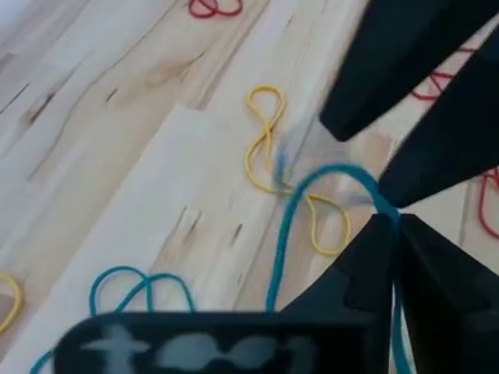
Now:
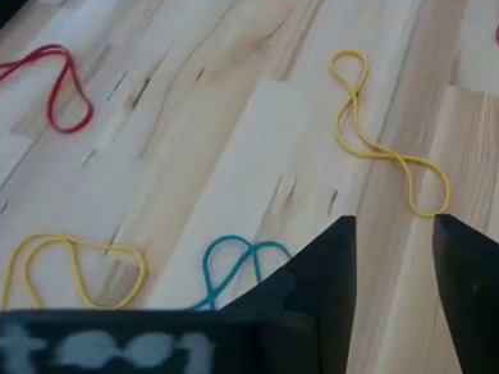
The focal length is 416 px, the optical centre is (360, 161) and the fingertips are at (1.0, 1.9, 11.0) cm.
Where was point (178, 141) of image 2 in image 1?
[78, 163]
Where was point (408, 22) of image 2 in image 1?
[329, 64]
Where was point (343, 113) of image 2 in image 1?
[255, 147]
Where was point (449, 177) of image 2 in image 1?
[352, 217]
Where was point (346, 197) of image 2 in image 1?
[249, 232]
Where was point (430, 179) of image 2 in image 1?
[334, 218]
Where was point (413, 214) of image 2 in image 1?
[315, 251]
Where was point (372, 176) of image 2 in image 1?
[278, 211]
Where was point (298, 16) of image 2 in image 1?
[222, 46]
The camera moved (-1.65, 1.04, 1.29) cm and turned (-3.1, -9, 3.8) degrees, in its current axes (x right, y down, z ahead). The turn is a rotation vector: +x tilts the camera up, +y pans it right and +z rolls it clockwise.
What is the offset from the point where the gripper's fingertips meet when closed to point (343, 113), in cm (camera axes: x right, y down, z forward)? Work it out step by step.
In image 1: (255, 147)
Lens distortion: small
Without the rotation = (255, 147) rotated by (3.1, 9, -3.8) degrees = (321, 130)
Shift in x = 321 - 343 = -22 px
Pixels from centre = 321 - 360 = -39 px
Depth = (focal length × move right - pixels from centre × move ahead) / shift = (416 × (-1.65) - (-39) × 1.29) / (-22) = (-686.4 - (-50.31)) / (-22) = -636.09 / (-22) = 28.9 cm
Right of the camera = (x - centre x) × depth / focal length = (343 - 360) × 28.9 / 416 = -1.2 cm
Down from the camera = (y - centre y) × depth / focal length = (113 - 161) × 28.9 / 416 = -3.3 cm
Offset = (right, down, depth) - fingertips = (-1.2, -3.3, 28.9) - (1.0, 1.9, 11.0) = (-2.2, -5.2, 17.9) cm
Between the fingers? no
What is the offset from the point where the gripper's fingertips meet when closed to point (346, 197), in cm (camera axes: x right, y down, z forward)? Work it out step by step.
In image 1: (249, 232)
Lens distortion: small
Without the rotation = (249, 232) rotated by (3.1, 9, -3.8) degrees = (321, 212)
Shift in x = 321 - 346 = -25 px
Pixels from centre = 321 - 360 = -39 px
Depth = (focal length × move right - pixels from centre × move ahead) / shift = (416 × (-1.65) - (-39) × 1.29) / (-25) = (-686.4 - (-50.31)) / (-25) = -636.09 / (-25) = 25.4 cm
Right of the camera = (x - centre x) × depth / focal length = (346 - 360) × 25.4 / 416 = -0.9 cm
Down from the camera = (y - centre y) × depth / focal length = (197 - 161) × 25.4 / 416 = 2.2 cm
Offset = (right, down, depth) - fingertips = (-0.9, 2.2, 25.4) - (1.0, 1.9, 11.0) = (-1.9, 0.3, 14.4) cm
Between the fingers? no
